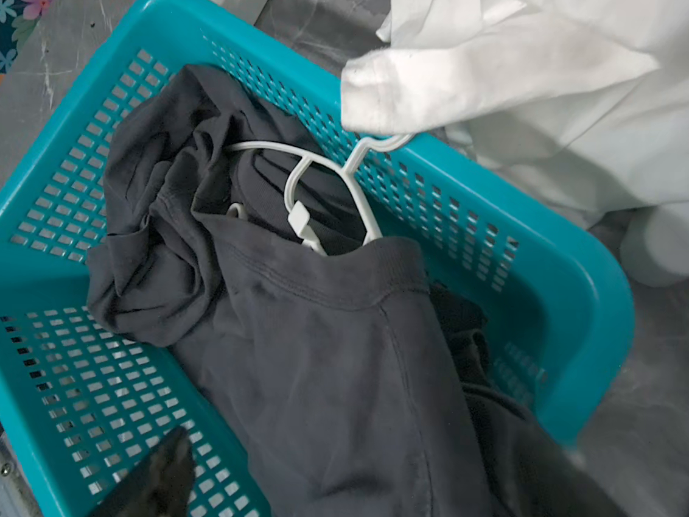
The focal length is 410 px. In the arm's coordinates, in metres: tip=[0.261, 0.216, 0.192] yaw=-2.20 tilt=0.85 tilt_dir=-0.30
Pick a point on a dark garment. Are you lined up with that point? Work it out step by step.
Dark garment: pixel (308, 354)
Spot straight below the gripper: (400, 421)
Offset right in the picture ≈ -0.045 m
Offset up in the picture ≈ 0.021 m
Picture right, in the arm's axes = (cos(yaw), sin(yaw)) = (cos(-2.20), sin(-2.20)) = (-0.589, -0.808)
Picture up, in the arm's axes = (-sin(yaw), cos(yaw)) = (0.808, -0.589)
Move = offset right * picture right + offset up * picture up = -0.045 * (-0.589, -0.808) + 0.021 * (0.808, -0.589) = (0.043, 0.024) m
Target = tip + move = (0.261, 0.216) + (0.043, 0.024) = (0.304, 0.240) m
Length of the move = sqrt(0.043^2 + 0.024^2) = 0.049 m
Lined up (within 0.02 m)? 0.049 >= 0.02, so no
